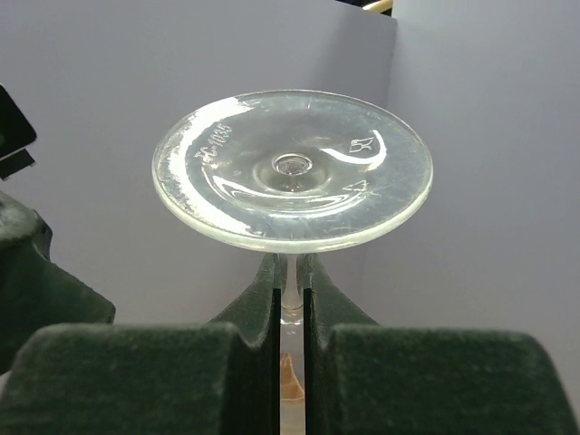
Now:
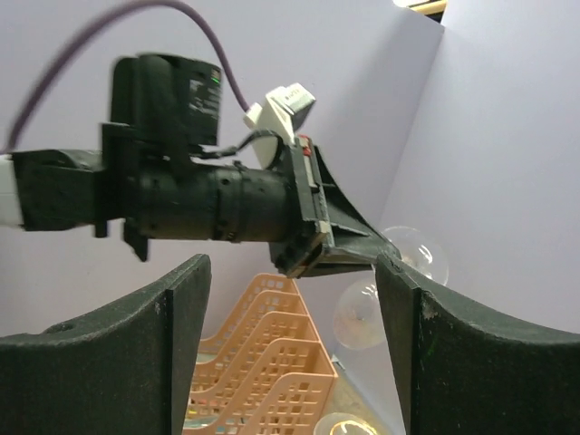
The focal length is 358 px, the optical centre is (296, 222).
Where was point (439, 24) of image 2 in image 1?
[391, 17]
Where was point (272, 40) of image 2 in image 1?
[198, 66]
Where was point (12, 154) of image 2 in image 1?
moved
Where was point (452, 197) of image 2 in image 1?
[443, 208]
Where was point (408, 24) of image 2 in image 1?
[354, 22]
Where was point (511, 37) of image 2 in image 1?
[473, 13]
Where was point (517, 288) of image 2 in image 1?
[544, 311]
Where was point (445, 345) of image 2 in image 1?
on the gripper
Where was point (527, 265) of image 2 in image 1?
[551, 280]
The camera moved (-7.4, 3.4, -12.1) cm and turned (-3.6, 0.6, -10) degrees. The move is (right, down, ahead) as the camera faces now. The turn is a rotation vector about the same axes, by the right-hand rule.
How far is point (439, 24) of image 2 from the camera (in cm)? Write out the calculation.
In image 1: (391, 17)
Lens distortion: small
Without the rotation = (391, 17) rotated by (3.6, -0.6, 10) degrees = (428, 7)
Shift in y = 7 - 24 = -17 px
Pixels from centre = 7 - 222 = -215 px
Depth = (focal length · move down - pixels from centre · move ahead) / shift = (358 · 3.4 - (-215) · (-12.1)) / (-17) = (1217.2 - 2601.5) / (-17) = -1384.3 / (-17) = 81.4 cm
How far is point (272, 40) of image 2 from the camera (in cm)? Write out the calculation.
In image 1: (198, 66)
Lens distortion: small
Without the rotation = (198, 66) rotated by (3.6, -0.6, 10) degrees = (222, 22)
Shift in x = 222 - 272 = -50 px
Pixels from centre = 222 - 296 = -74 px
Depth = (focal length · move right - pixels from centre · move ahead) / shift = (358 · (-7.4) - (-74) · (-12.1)) / (-50) = (-2649.2 - 895.4) / (-50) = -3544.6 / (-50) = 70.9 cm
